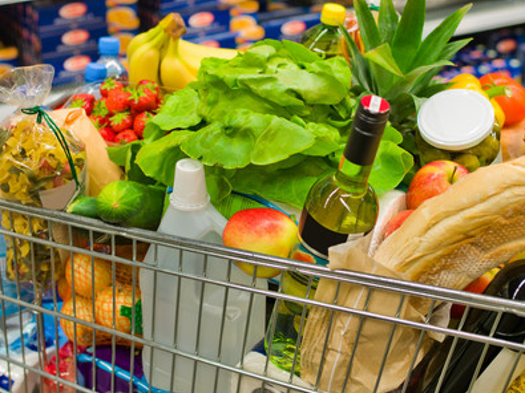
In this picture, how far from the camera is the bag of dried pasta seen at (35, 171)?
=> 1.102 meters
Estimate the extra distance from the camera to the spot at pixel (160, 156) compared with the spot at pixel (495, 221).
=> 0.150 meters
How far is the white plastic bottle seen at (193, 299) to the bag of dried pasta seen at (35, 171)?
=> 0.221 meters
How much distance separates the camera from the white plastic bottle seen at (193, 299)?
=> 1.096 meters
